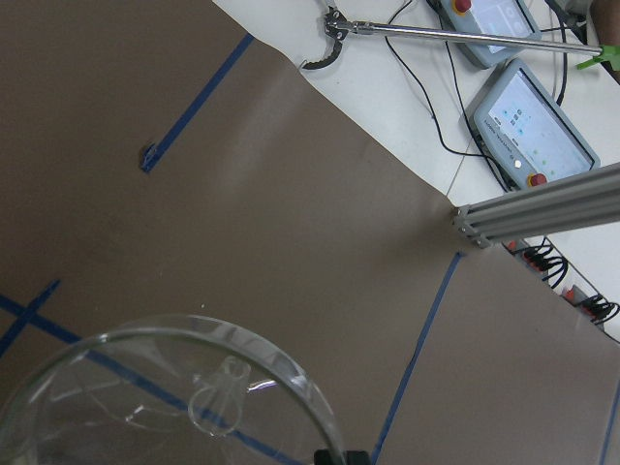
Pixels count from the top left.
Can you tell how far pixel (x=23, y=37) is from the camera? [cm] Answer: 42 centimeters
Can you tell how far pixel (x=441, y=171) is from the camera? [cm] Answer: 65 centimeters
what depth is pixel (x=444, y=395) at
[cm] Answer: 57 centimeters
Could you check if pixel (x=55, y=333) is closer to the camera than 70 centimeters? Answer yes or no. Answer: yes
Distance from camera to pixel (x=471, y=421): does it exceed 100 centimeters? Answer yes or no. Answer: no
